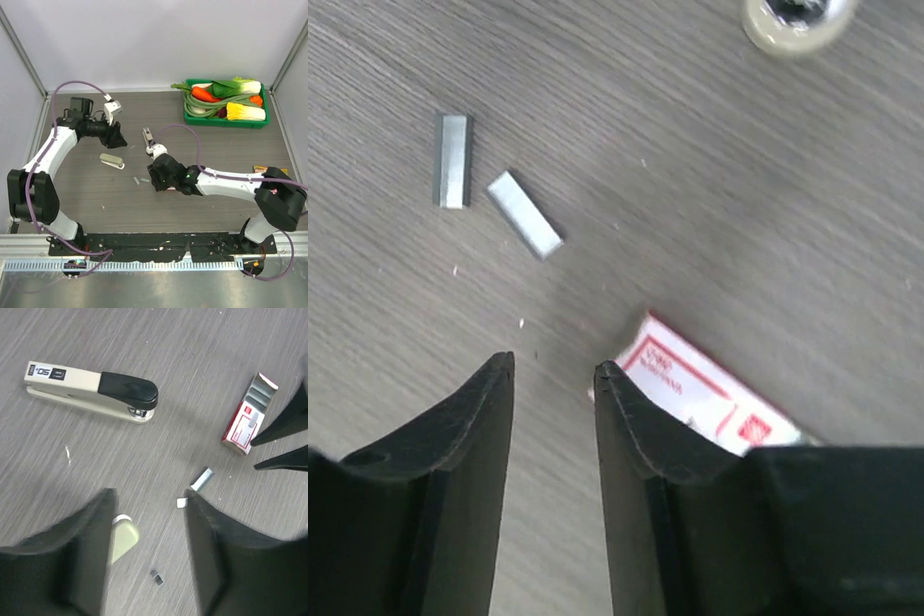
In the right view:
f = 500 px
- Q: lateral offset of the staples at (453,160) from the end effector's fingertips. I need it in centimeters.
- left: 4.0 centimeters
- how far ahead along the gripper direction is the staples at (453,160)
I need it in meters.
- 0.088 meters
